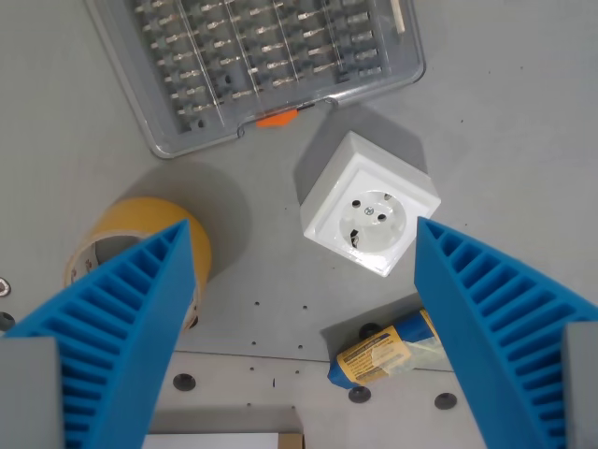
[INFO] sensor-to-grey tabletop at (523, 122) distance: 14.2 inches
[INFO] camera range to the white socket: 13.7 inches
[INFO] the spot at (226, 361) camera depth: 17.4 inches
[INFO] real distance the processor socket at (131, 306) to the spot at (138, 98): can't see any processor socket
